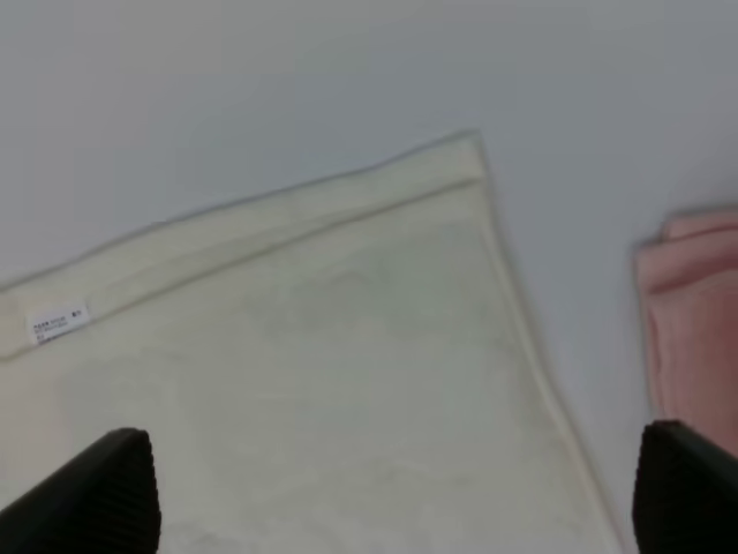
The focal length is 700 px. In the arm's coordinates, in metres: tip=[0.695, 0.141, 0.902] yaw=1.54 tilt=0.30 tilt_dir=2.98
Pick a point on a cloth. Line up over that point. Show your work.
Cloth: pixel (318, 349)
Spot straight below the gripper: (365, 308)
Offset right in the picture ≈ -0.019 m
Offset up in the picture ≈ -0.018 m
Picture right, in the arm's axes = (cos(yaw), sin(yaw)) = (cos(1.54), sin(1.54)) = (0.031, 1.000)
Picture up, in the arm's axes = (-sin(yaw), cos(yaw)) = (-1.000, 0.031)
Move = offset right · picture right + offset up · picture up = -0.019 · (0.031, 1.000) + (-0.018) · (-1.000, 0.031) = (0.017, -0.020) m
Target = tip + move = (0.695, 0.141) + (0.017, -0.020) = (0.712, 0.121) m
Distance to move = √(0.017² + (-0.020)²) = 0.026 m
Lined up already (within 0.02 m)? 0.026 ≥ 0.02, so no
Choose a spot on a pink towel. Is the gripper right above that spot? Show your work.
Pink towel: pixel (687, 274)
Spot straight below the gripper: (365, 308)
Offset right in the picture ≈ 0.130 m
Offset up in the picture ≈ 0.014 m
Picture right, in the arm's axes = (cos(yaw), sin(yaw)) = (cos(1.54), sin(1.54)) = (0.031, 1.000)
Picture up, in the arm's axes = (-sin(yaw), cos(yaw)) = (-1.000, 0.031)
Move = offset right · picture right + offset up · picture up = 0.130 · (0.031, 1.000) + 0.014 · (-1.000, 0.031) = (-0.010, 0.130) m
Target = tip + move = (0.695, 0.141) + (-0.010, 0.130) = (0.685, 0.271) m
Distance to move = √((-0.010)² + 0.130²) = 0.130 m
Lined up (within 0.02 m)? 0.130 ≥ 0.02, so no
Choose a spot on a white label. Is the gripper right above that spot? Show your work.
White label: pixel (50, 323)
Spot straight below the gripper: (365, 308)
Offset right in the picture ≈ -0.134 m
Offset up in the picture ≈ -0.006 m
Picture right, in the arm's axes = (cos(yaw), sin(yaw)) = (cos(1.54), sin(1.54)) = (0.031, 1.000)
Picture up, in the arm's axes = (-sin(yaw), cos(yaw)) = (-1.000, 0.031)
Move = offset right · picture right + offset up · picture up = -0.134 · (0.031, 1.000) + (-0.006) · (-1.000, 0.031) = (0.002, -0.134) m
Target = tip + move = (0.695, 0.141) + (0.002, -0.134) = (0.697, 0.007) m
Distance to move = √(0.002² + (-0.134)²) = 0.134 m
Lined up (within 0.02 m)? 0.134 ≥ 0.02, so no
